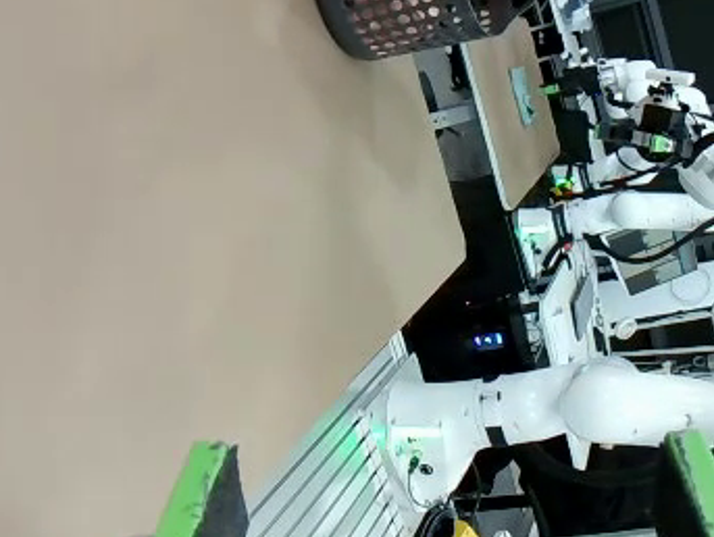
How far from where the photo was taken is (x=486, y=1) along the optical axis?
0.985 metres

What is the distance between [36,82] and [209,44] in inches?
9.32

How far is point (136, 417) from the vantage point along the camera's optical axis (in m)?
0.526

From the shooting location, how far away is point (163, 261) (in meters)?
0.585

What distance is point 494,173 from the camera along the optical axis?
199.3cm

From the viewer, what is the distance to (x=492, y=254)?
212.8cm

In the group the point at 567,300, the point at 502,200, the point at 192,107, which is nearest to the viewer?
the point at 192,107

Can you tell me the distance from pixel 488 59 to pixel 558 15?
183.7 centimetres

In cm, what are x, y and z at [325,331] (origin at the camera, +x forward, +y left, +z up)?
(79.5, 3.4, -6.7)

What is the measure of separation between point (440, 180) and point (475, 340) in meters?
1.646

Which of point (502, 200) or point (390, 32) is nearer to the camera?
point (390, 32)

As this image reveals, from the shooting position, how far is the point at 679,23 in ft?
14.116

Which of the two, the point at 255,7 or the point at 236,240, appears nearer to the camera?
the point at 236,240

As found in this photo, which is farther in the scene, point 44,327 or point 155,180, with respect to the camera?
point 155,180

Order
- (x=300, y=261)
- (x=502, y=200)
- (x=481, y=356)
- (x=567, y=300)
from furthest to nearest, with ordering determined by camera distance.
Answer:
(x=481, y=356)
(x=567, y=300)
(x=502, y=200)
(x=300, y=261)

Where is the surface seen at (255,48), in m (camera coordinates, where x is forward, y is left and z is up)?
(0.769, 0.111, 0.229)

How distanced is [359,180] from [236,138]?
0.266m

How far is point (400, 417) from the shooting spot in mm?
1161

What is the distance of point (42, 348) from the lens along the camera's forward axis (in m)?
0.460

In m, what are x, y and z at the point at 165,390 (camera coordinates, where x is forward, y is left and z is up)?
(0.559, 0.147, -0.092)

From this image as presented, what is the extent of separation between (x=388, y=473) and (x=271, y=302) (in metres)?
0.525

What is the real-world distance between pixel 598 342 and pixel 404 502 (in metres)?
1.788

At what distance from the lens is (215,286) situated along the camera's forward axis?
64.2cm
